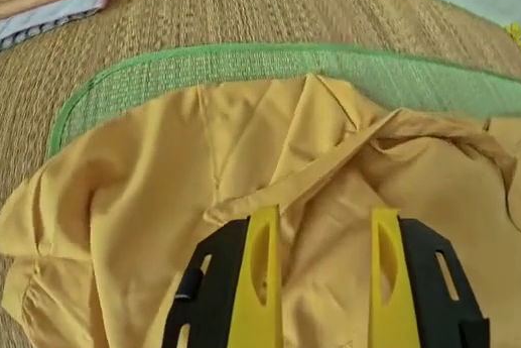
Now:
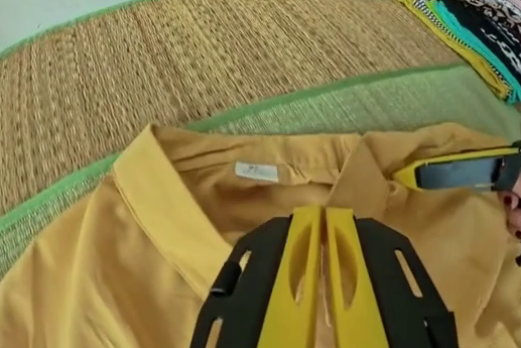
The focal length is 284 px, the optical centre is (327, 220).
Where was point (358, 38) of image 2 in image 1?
[482, 47]
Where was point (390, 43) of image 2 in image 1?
[501, 59]
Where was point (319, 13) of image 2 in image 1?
[458, 22]
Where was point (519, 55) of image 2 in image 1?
out of view
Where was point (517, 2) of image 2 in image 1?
out of view
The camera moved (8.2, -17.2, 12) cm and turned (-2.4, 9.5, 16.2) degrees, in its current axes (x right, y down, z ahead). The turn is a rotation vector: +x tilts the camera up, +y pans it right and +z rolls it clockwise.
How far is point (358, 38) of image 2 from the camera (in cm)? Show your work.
In image 1: (482, 47)
Lens distortion: too large to triangulate
Estimated depth ≈ 38.5 cm
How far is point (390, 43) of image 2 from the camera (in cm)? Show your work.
In image 1: (501, 59)
Lens distortion: too large to triangulate
Estimated depth ≈ 42.0 cm
